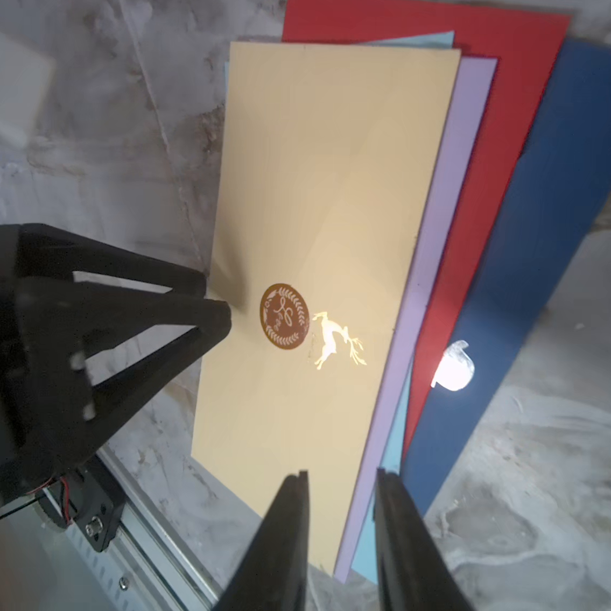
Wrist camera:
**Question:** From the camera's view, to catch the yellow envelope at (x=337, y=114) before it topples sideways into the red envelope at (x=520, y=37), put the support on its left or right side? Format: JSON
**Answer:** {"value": "right"}

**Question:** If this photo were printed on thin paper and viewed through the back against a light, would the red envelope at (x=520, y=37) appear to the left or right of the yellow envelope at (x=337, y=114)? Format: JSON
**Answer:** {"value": "left"}

